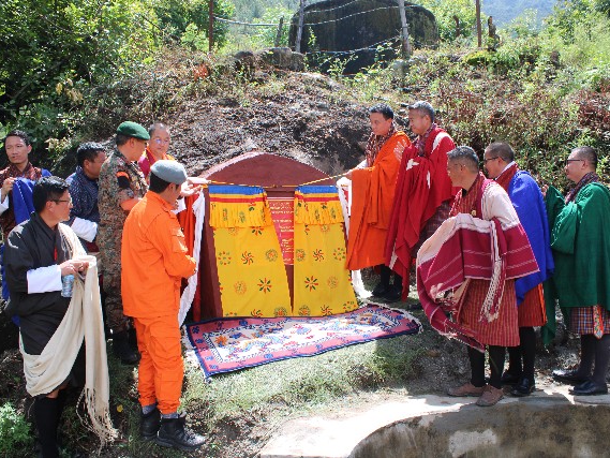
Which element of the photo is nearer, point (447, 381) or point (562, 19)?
point (447, 381)

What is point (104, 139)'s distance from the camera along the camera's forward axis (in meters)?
8.11

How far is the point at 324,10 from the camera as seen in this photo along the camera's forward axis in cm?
1566

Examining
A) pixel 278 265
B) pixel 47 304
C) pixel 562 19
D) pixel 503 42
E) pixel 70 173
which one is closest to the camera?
pixel 47 304

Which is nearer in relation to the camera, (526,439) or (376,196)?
(526,439)

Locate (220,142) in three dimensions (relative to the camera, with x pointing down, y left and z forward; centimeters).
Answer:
(-113, 110, 759)

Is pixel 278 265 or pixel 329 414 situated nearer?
pixel 329 414

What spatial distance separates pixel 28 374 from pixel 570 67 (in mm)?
8745

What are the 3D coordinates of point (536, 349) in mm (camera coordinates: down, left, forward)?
(1070, -2064, 5217)

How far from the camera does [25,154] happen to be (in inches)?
189

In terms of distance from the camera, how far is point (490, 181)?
4.12m

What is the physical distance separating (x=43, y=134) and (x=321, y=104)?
4043 mm

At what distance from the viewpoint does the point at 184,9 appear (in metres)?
18.0

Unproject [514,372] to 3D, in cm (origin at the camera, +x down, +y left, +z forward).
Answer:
(113, -165, 461)

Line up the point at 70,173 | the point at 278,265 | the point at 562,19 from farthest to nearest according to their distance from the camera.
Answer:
the point at 562,19, the point at 70,173, the point at 278,265

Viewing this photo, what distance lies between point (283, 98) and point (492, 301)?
5.75 metres

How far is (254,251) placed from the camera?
5.67 metres

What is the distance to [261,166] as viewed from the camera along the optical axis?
5764 mm

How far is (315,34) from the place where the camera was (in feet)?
50.0

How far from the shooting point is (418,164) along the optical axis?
5515 millimetres

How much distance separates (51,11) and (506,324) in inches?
319

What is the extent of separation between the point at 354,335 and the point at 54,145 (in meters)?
5.38

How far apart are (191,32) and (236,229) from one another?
11.7m
